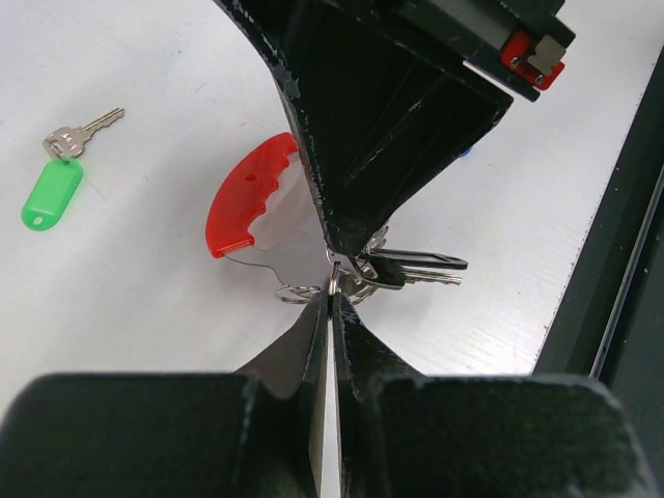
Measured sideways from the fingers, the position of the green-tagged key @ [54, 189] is 16.6 cm to the left.
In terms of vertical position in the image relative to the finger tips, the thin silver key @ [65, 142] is further up.
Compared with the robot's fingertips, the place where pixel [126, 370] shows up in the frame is lower.
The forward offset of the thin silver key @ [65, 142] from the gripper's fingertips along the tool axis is 13.5 cm.
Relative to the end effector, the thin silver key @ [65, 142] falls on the left.
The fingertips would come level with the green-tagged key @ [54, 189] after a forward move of 10.1 cm.
